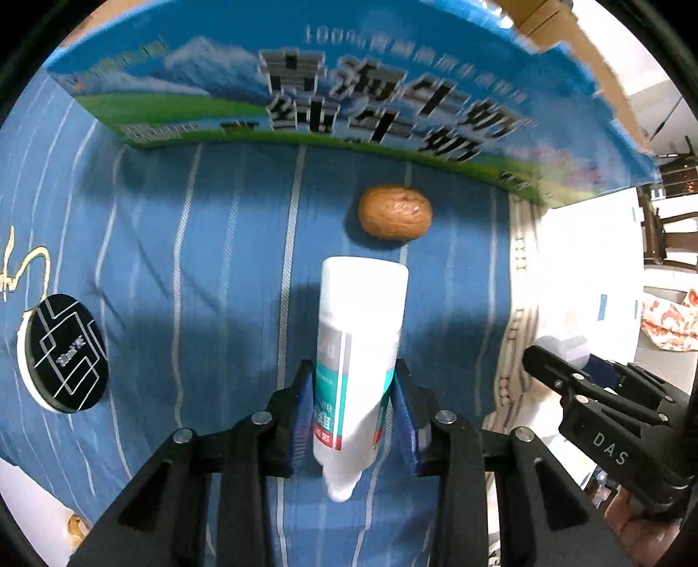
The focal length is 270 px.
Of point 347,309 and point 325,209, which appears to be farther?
point 325,209

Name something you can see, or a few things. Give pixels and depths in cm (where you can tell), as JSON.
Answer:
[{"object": "brown walnut", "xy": [395, 211]}, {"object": "white bottle", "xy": [358, 362], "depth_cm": 9.2}, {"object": "black round disc", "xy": [66, 352]}, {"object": "blue striped cloth", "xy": [210, 261], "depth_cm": 12.7}, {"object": "blue milk carton box", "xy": [349, 87]}]

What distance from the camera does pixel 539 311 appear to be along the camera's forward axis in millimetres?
161

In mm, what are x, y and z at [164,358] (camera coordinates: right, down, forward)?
(-110, 38, 125)

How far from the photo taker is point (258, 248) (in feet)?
0.44

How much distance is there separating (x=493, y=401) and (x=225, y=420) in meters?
0.18

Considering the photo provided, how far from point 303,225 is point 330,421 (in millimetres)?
98

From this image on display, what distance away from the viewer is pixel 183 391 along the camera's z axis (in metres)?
0.13

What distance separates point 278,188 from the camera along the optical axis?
13.5 centimetres

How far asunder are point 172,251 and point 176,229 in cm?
1.3

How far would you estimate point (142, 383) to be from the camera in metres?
0.12

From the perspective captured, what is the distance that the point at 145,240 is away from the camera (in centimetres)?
11.8

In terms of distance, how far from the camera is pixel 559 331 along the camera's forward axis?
168mm

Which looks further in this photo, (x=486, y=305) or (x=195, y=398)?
(x=486, y=305)

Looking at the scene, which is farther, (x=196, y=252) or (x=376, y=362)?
(x=196, y=252)

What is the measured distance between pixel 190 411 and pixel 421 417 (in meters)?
0.13

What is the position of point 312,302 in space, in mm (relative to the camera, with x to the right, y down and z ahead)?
(-21, 4, 141)

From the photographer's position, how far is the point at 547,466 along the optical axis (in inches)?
1.86
